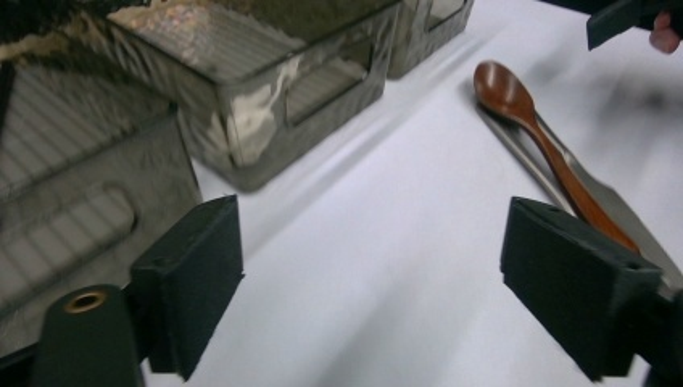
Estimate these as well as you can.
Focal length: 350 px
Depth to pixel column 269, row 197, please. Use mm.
212 mm
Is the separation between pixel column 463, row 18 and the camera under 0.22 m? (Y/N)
N
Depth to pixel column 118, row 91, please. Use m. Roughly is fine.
0.17 m
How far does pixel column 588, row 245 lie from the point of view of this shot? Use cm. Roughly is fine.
7 cm
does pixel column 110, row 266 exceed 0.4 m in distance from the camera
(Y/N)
N
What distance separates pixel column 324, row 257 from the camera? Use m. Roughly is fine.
0.19 m
